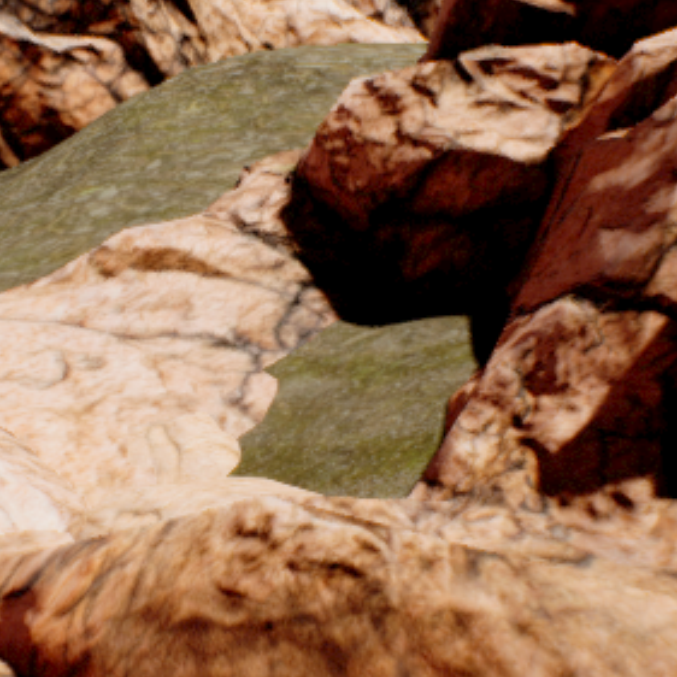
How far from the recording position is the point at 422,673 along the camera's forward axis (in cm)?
554

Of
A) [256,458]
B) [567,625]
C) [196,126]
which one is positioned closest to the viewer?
[567,625]

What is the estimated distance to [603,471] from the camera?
25.3 feet

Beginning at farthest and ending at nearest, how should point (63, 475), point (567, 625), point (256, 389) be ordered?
point (256, 389), point (63, 475), point (567, 625)

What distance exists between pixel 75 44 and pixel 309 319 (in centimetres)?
3074

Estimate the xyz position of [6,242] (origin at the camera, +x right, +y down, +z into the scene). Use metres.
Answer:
(-10.76, -3.13, 23.30)

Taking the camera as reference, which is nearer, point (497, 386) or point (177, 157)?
point (497, 386)

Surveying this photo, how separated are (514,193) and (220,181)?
12.4 m

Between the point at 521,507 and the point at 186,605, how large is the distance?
10.9ft

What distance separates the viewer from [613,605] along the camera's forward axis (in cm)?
577

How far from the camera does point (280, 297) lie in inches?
626

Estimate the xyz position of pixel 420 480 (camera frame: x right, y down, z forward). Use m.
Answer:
(0.83, 1.56, 8.92)

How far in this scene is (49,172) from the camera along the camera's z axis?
30.6 meters

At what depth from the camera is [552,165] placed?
13.8m

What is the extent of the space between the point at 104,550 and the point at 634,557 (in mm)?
4814

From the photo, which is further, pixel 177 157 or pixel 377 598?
pixel 177 157

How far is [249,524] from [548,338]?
4269mm

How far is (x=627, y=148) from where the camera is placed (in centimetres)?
1084

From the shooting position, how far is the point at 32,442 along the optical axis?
1076 cm

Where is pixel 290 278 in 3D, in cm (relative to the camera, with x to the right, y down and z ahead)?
(-111, -129, 1627)

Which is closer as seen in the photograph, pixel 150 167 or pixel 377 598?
pixel 377 598

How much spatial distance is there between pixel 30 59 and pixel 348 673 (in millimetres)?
39260

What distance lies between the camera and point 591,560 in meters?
6.63
